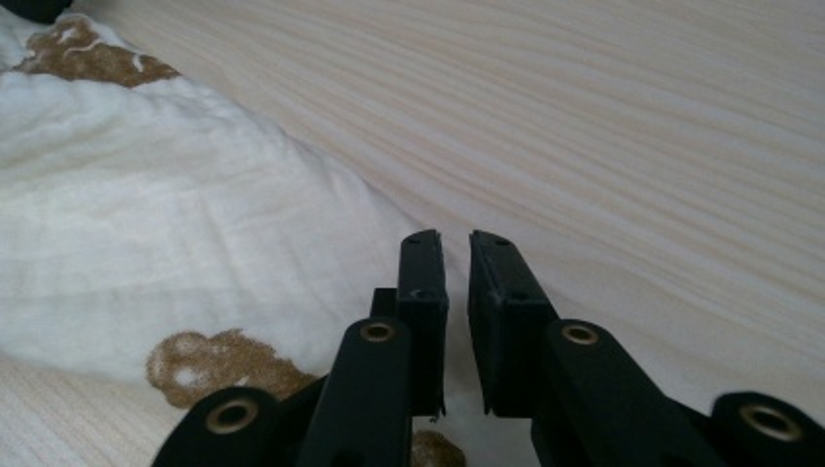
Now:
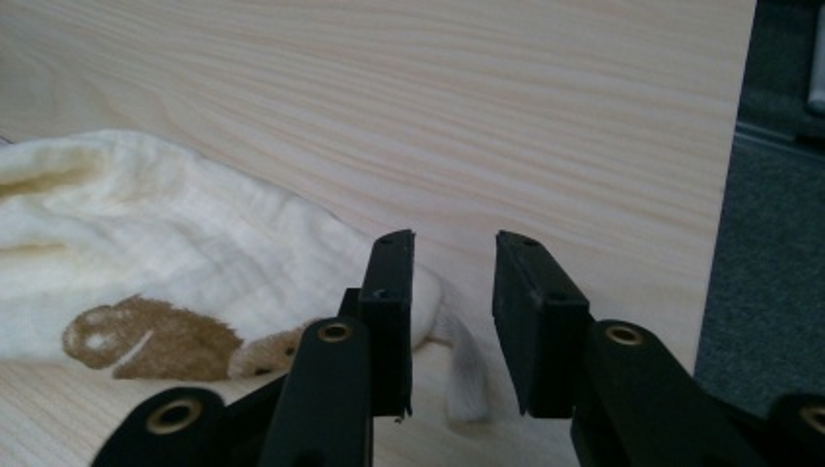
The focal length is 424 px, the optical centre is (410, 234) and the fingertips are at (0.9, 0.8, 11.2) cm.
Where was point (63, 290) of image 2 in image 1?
[137, 293]
